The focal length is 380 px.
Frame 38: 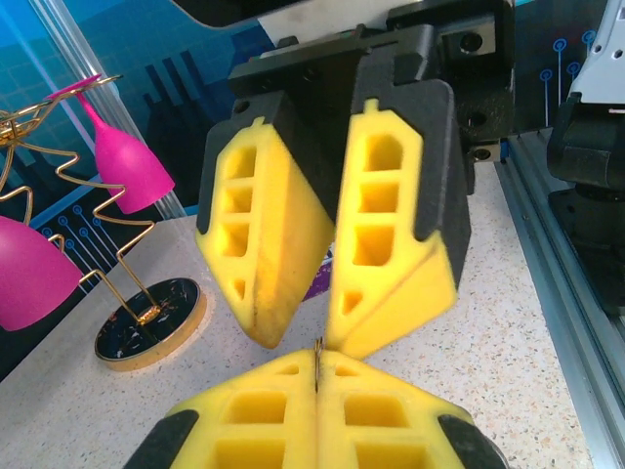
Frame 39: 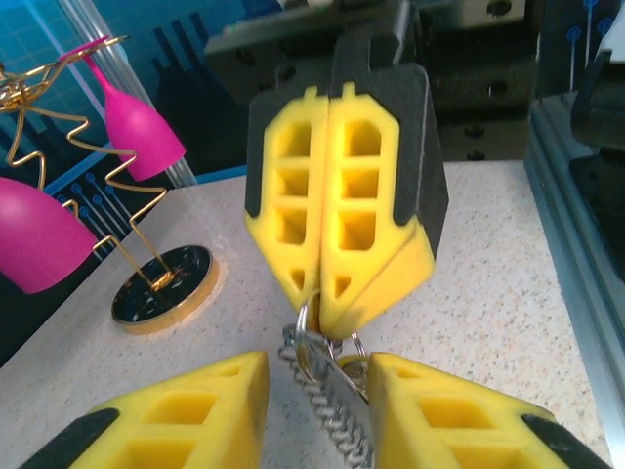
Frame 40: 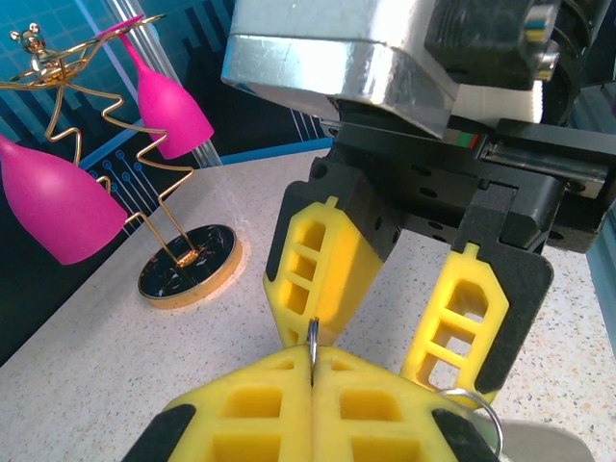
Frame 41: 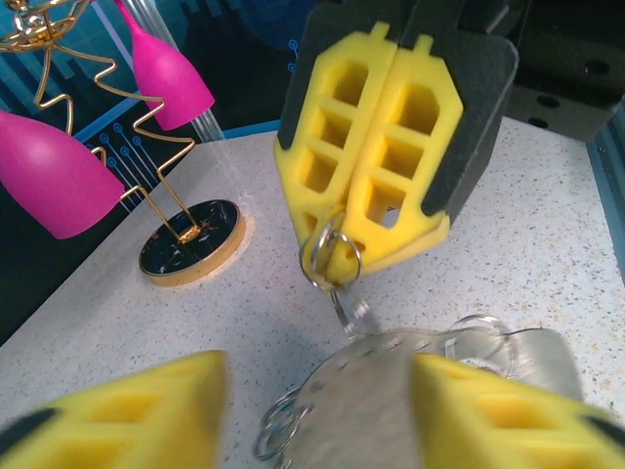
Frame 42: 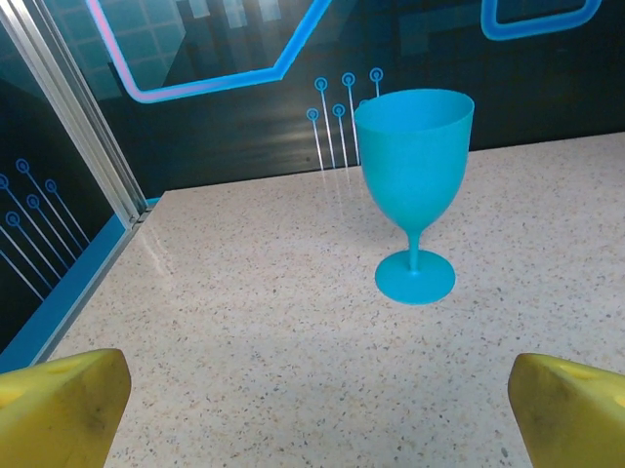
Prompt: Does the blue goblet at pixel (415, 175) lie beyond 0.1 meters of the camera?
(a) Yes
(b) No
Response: (a)

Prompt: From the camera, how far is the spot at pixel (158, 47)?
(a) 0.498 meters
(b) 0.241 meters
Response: (a)

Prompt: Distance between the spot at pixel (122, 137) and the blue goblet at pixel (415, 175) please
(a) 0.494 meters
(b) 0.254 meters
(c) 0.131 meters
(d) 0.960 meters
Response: (a)

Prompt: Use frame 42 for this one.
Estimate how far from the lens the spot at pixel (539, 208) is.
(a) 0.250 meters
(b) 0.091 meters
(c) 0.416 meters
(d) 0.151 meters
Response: (c)

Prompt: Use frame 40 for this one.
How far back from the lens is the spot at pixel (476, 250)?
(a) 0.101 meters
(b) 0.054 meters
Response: (a)

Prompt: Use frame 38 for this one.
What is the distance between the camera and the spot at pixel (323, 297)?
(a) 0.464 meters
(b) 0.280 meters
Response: (a)

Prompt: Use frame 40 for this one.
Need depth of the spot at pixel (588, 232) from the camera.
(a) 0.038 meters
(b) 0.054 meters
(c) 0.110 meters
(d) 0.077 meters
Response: (c)

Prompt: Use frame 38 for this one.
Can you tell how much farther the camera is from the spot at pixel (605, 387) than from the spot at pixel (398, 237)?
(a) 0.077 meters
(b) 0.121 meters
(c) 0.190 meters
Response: (c)

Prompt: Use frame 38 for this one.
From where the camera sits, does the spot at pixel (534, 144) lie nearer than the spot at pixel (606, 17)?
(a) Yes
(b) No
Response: (b)

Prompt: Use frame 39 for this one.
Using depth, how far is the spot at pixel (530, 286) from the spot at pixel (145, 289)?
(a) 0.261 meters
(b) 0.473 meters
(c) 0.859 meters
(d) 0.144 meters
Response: (b)

